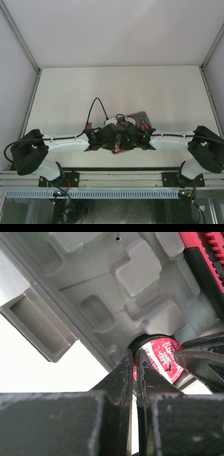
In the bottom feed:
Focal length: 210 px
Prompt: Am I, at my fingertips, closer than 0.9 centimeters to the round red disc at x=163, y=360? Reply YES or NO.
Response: NO

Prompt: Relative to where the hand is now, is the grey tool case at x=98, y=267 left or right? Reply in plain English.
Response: To grasp the grey tool case at x=98, y=267, the jaws have to slide left.

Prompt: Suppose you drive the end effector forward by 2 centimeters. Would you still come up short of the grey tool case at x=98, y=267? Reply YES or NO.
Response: YES

